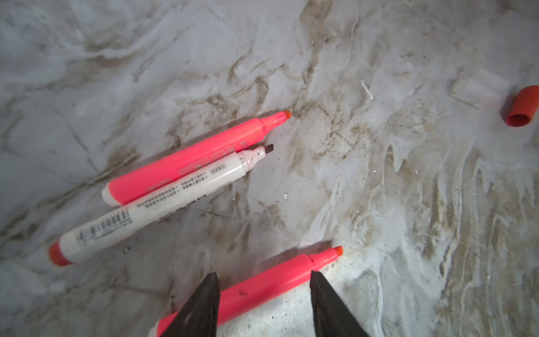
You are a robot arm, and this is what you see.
With a horizontal ruler's zero at the left edge of the photo, which has the larger reading, the neon pink pen near (262, 287) or the white pen near (152, 204)?
the neon pink pen

For an observer opposite the camera and looking at it, does the neon pink pen near (262, 287) appear to the left of the white pen near (152, 204)?
yes

A scanner reads this picture one horizontal line at a time, beginning with the top line. Which of the neon pink pen near (262, 287) or the white pen near (152, 204) does it reach first?
the white pen

